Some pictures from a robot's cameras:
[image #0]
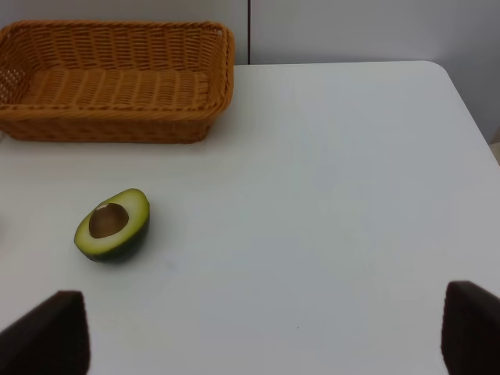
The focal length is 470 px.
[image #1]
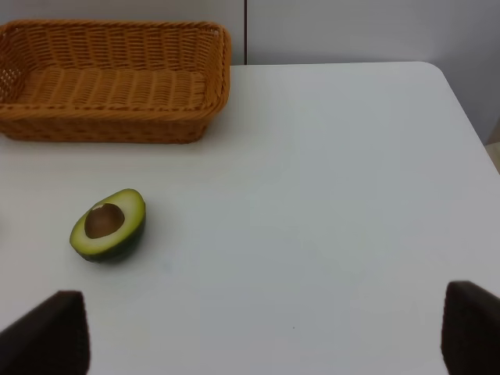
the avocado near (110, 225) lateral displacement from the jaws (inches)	left 5
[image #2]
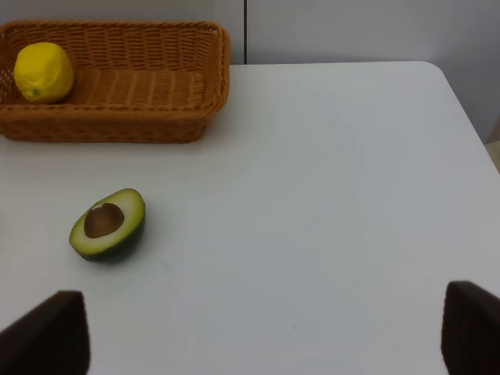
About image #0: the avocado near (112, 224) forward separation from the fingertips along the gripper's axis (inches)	11
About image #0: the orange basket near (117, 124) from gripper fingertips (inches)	17
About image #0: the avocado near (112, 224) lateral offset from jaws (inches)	left 5
